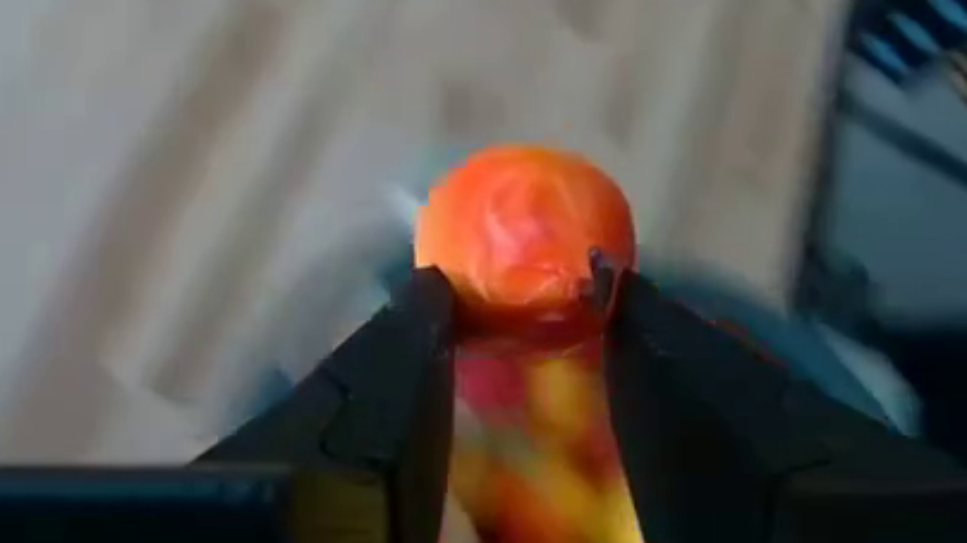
Quick check: the round orange-red fruit at (525, 216) wider than 1.4cm?
Answer:
yes
Guess how far the round orange-red fruit at (525, 216) is from the lens. A rough figure will do.
Answer:
10cm
